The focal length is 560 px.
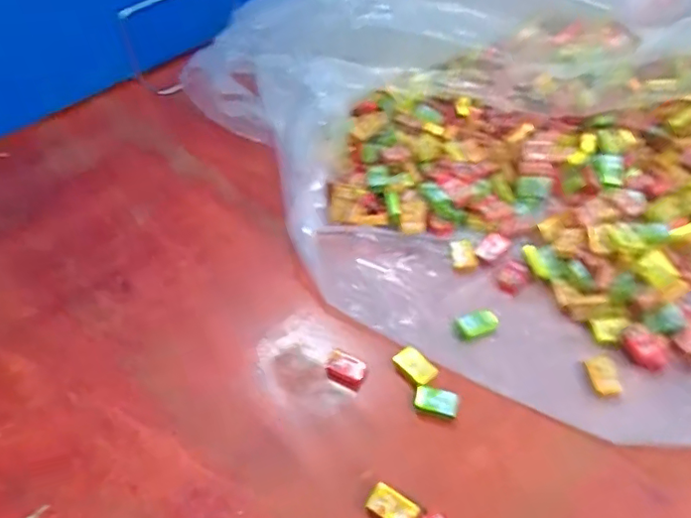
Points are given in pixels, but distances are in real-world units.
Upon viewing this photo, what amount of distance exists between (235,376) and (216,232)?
137 millimetres

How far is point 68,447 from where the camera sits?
348 mm

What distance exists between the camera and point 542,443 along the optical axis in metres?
0.348

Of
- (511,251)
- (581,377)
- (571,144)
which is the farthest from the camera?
(571,144)

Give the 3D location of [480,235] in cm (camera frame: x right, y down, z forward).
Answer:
(10.9, -1.9, 45.1)

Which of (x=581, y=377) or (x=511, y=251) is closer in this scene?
(x=581, y=377)

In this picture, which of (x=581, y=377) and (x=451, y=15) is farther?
(x=451, y=15)

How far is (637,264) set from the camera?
41.3cm

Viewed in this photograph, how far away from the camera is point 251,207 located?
1.583ft

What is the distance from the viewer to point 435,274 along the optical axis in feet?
1.453

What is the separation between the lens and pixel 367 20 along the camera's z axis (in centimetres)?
44.0

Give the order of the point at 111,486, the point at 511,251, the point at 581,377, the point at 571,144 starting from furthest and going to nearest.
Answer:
the point at 571,144, the point at 511,251, the point at 581,377, the point at 111,486

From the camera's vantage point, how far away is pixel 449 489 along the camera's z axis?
33.1 cm

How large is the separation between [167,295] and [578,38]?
0.445 metres

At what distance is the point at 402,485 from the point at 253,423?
102mm

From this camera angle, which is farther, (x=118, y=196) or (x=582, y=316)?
(x=118, y=196)

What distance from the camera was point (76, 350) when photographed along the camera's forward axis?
395 millimetres

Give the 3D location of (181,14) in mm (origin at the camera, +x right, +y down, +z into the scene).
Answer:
(-193, -287, 656)

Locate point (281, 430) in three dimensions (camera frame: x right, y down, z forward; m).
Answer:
(-0.041, 0.110, 0.358)

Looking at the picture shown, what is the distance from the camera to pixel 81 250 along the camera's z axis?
46.9 cm

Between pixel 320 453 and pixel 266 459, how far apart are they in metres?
0.033

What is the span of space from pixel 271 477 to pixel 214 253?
0.629 ft

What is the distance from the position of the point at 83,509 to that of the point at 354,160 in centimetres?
33.6
